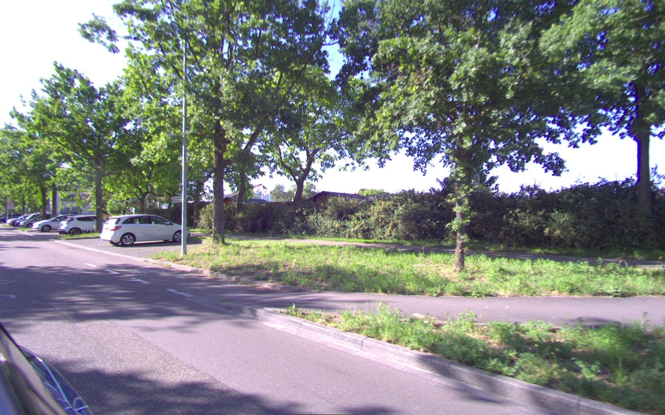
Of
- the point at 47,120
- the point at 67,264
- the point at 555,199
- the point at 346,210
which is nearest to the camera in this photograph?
the point at 67,264

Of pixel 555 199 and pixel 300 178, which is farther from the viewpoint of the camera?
pixel 300 178

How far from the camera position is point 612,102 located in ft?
19.6

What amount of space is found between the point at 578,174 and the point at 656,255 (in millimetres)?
4253

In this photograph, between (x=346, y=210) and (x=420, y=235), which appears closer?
(x=420, y=235)

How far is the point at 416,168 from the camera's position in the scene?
1883 cm

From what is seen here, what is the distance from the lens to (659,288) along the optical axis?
19.1 feet

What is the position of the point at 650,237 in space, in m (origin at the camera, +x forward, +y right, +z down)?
(11.02, 10.32, 0.95)

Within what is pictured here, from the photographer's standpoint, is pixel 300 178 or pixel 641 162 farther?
pixel 300 178

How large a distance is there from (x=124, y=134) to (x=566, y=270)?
1156 inches

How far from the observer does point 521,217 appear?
13689 mm

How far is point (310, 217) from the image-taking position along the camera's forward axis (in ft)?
68.1

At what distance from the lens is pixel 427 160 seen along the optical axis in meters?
18.5

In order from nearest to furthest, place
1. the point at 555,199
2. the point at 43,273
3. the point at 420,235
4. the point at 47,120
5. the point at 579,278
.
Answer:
the point at 579,278 → the point at 43,273 → the point at 555,199 → the point at 420,235 → the point at 47,120

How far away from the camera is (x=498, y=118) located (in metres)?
6.35

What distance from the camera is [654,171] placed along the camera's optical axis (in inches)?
462

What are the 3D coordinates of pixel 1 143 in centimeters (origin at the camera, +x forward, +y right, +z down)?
(3436, -3235, -609)

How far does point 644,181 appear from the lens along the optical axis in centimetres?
1168

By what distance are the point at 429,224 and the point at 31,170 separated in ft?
113

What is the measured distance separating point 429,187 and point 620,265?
9.89 meters

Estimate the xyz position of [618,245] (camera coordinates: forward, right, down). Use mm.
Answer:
(11341, 9546, 1244)

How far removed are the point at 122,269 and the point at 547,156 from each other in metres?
17.4

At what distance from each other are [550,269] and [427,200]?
921cm
